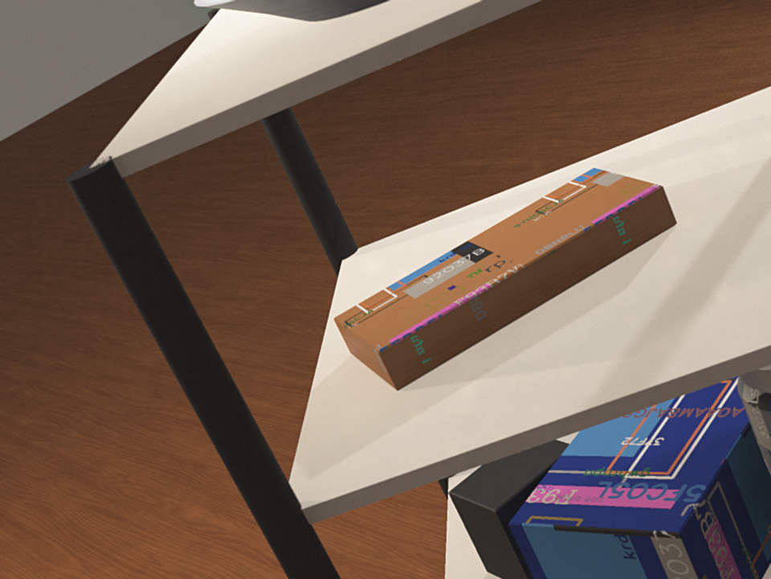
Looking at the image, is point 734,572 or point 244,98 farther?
point 734,572

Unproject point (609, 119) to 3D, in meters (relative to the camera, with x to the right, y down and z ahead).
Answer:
(0.379, -0.288, 2.278)

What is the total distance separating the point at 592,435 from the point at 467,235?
124 mm

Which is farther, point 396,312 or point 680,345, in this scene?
point 396,312

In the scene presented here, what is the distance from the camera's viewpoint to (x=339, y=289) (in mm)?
708

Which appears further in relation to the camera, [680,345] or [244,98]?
[680,345]

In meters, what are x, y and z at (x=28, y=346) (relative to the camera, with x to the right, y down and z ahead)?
(-0.679, 0.108, 2.555)

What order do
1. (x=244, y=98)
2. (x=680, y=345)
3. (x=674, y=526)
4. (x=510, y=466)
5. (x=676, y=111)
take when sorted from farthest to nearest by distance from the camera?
1. (x=676, y=111)
2. (x=510, y=466)
3. (x=674, y=526)
4. (x=680, y=345)
5. (x=244, y=98)

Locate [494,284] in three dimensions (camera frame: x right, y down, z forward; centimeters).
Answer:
(4.6, -0.2, 57.2)

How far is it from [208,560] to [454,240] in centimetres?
90.4

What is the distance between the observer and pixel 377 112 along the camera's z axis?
9.873 ft

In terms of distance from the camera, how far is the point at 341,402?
58.1 cm

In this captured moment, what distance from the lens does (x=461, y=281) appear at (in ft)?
1.933

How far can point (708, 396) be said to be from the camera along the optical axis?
0.636m

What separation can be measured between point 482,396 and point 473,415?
1.3 cm

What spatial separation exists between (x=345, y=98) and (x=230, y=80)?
9.202 ft

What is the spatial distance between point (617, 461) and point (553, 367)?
0.114m

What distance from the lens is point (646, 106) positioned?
2.253m

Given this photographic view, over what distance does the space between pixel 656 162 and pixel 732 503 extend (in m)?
0.181

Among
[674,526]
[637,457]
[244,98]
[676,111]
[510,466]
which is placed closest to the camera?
[244,98]

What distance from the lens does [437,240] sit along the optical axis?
0.710 m

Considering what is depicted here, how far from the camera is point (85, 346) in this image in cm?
240.2

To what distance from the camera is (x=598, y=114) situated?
7.627ft
